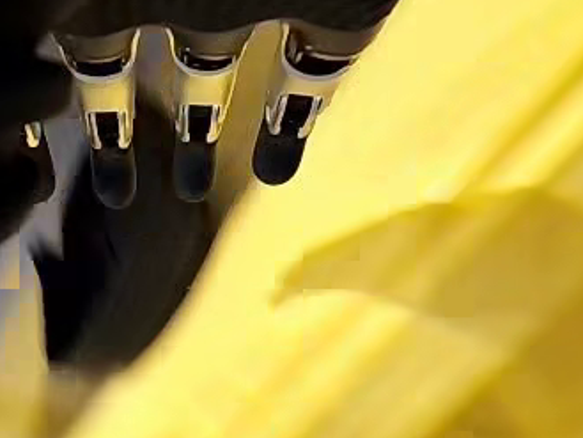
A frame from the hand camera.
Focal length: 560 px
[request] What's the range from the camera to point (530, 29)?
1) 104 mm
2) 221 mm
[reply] 2
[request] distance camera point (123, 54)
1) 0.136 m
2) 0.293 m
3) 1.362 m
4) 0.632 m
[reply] 1
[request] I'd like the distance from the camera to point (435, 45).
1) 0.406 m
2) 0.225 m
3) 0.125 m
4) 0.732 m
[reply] 2
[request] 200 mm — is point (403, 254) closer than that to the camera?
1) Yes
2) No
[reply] 2
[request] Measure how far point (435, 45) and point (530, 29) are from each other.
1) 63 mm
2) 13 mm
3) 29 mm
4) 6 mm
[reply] 3
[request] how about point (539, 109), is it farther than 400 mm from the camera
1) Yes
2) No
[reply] 2
